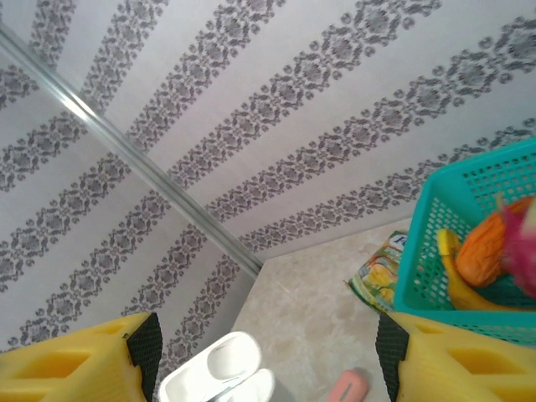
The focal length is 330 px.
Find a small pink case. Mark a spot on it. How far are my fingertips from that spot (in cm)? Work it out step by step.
Where the fingertips would meet: at (270, 329), depth ≈ 9.3 cm
Small pink case: at (350, 389), depth ≈ 44.8 cm
Ahead = object depth - fingertip depth = 44.8 - 9.3 = 35.5 cm
Right of the fingertips ≈ 11.2 cm
Down from the fingertips ≈ 21.8 cm
Distance = √(ahead² + right² + down²) = √(35.5² + 11.2² + 21.8²) = 43.1 cm
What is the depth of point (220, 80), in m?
0.611
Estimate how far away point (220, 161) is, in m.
0.761
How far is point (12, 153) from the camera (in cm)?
68.3
